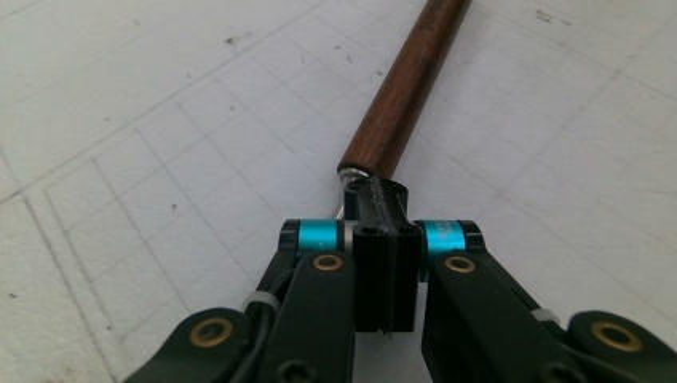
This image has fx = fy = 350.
Prompt: Give the depth of the rod at (404, 96) relative to the camera. Roughly is fine.
Response: 11 cm.

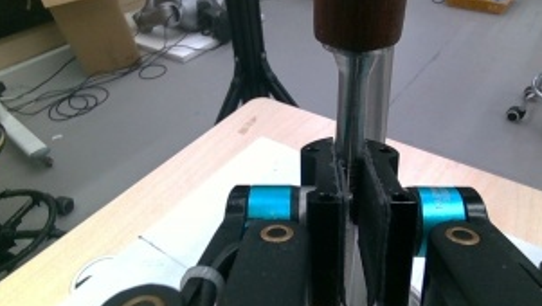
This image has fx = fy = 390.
Prompt: Give the depth of the surface at (38, 180) relative to the camera. Roughly is fine.
Response: 149 cm.

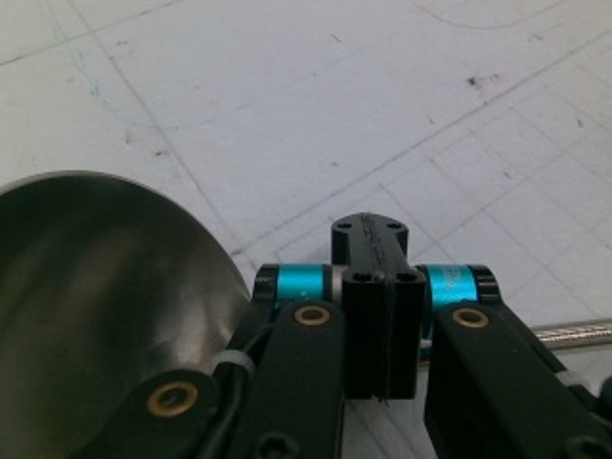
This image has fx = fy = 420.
Prompt: Give the depth of the surface at (507, 257) relative to the camera. Roughly is fine.
Response: 11 cm.

